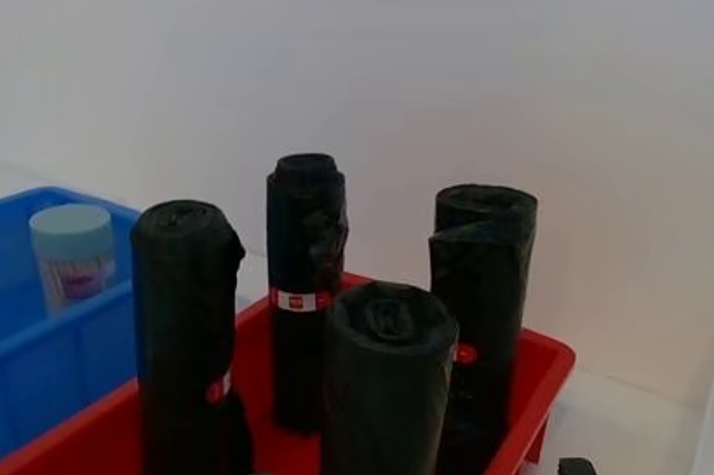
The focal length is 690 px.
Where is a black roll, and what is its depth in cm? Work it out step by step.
Location: (197, 446)
Edges: (138, 376), (227, 372)
Size in pixels = sqrt((227 - 138)^2 + (376 - 372)^2) = 89 px
True size: about 3.5 cm
Distance from the camera = focal length * true size / size in pixels = 690 * 3.5 / 89 = 27.1 cm
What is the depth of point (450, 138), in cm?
47.9
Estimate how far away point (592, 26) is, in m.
0.407
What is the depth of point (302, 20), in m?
0.502
